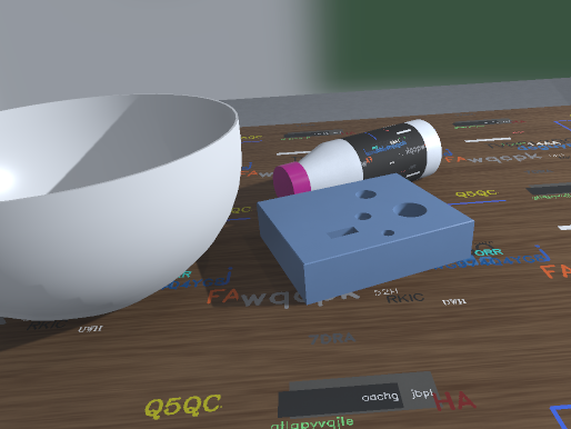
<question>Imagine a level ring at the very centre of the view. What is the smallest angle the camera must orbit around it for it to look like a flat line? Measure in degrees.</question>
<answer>About 26 degrees</answer>
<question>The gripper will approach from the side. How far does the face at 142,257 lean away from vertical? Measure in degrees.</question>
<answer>About 20 degrees</answer>
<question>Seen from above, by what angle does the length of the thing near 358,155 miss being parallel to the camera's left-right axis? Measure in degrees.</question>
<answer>About 29 degrees</answer>
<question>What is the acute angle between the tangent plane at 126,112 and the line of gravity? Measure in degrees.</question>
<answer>About 3 degrees</answer>
